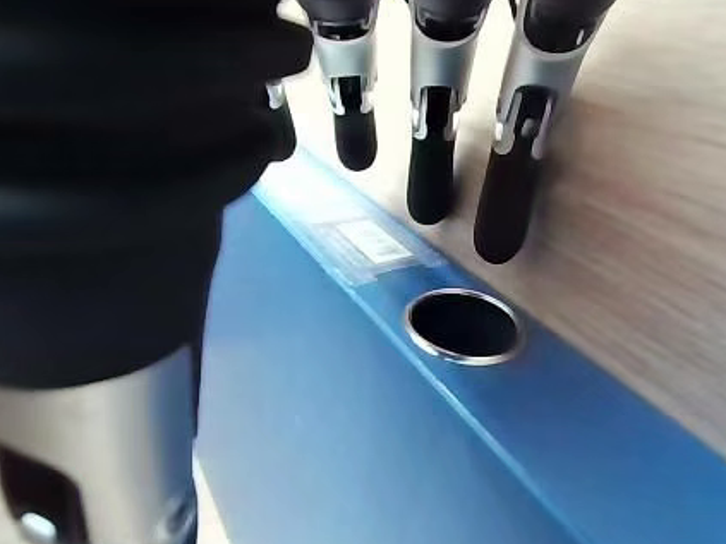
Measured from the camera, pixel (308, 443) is 19 cm away.
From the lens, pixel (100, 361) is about 6 cm away.
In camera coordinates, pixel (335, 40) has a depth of 15 cm.
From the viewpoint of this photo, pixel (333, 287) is 16 cm away.
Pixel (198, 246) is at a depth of 7 cm.
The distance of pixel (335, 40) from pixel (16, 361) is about 12 cm.
